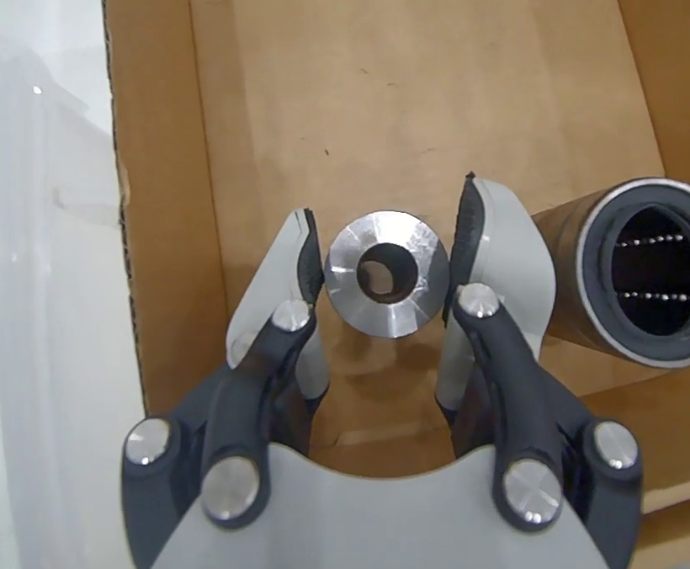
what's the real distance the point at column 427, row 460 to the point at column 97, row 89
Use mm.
Approx. 209 mm.

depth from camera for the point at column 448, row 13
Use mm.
Approx. 162 mm.

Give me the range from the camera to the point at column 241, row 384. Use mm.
Approx. 81 mm.

